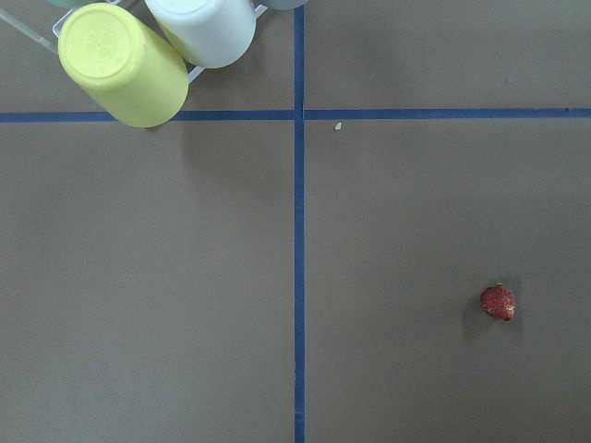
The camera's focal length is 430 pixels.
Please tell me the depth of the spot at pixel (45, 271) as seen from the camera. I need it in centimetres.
roughly 43.6cm
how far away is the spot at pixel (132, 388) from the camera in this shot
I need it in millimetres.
roughly 435mm
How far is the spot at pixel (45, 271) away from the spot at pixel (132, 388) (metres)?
roughly 0.148m
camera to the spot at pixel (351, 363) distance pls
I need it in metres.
roughly 0.429m
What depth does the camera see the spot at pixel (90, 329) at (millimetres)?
roughly 436mm
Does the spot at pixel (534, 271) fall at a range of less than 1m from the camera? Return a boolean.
true
